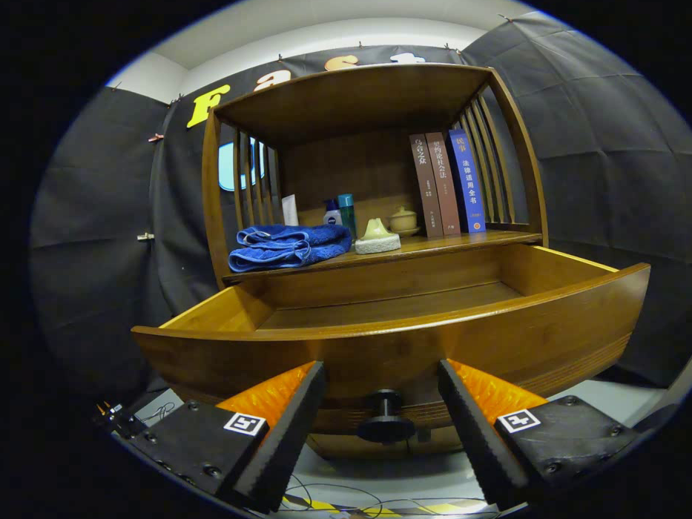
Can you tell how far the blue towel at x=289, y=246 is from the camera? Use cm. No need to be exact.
Approximately 37 cm.
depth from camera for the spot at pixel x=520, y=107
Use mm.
I'd estimate 630 mm.
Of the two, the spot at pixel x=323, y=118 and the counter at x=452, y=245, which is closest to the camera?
Looks like the counter at x=452, y=245.
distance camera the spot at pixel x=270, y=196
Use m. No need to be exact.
Depth: 0.61 m.
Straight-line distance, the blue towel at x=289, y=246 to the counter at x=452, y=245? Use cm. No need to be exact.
Straight line: 24 cm.
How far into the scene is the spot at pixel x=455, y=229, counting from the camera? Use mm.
481 mm.
